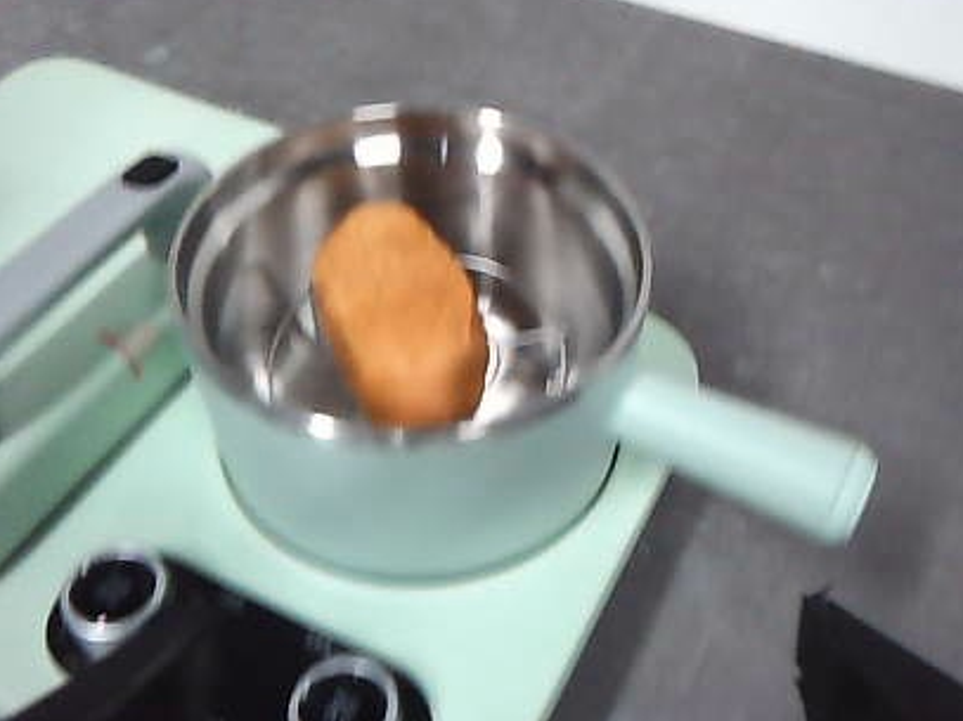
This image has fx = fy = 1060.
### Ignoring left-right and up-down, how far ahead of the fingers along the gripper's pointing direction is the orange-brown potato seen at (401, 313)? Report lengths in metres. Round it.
~0.22 meters

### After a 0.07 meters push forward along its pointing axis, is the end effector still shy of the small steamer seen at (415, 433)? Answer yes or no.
yes

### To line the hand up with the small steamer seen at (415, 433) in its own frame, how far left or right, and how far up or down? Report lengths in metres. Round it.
left by 0.03 meters, down by 0.05 meters

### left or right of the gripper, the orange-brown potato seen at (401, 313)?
left

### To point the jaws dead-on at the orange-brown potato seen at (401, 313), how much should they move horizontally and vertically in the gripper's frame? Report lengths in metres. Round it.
left by 0.03 meters, down by 0.03 meters

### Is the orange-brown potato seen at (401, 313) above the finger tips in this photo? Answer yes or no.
yes

